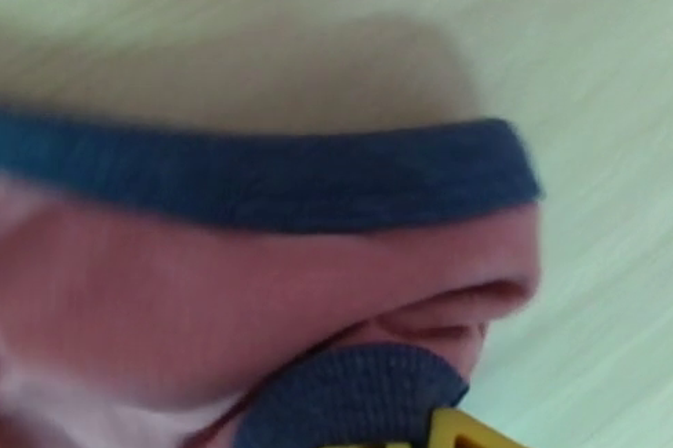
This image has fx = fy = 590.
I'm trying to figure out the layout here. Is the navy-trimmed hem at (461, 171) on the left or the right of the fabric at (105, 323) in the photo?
right
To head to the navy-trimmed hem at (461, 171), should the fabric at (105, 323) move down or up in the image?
up
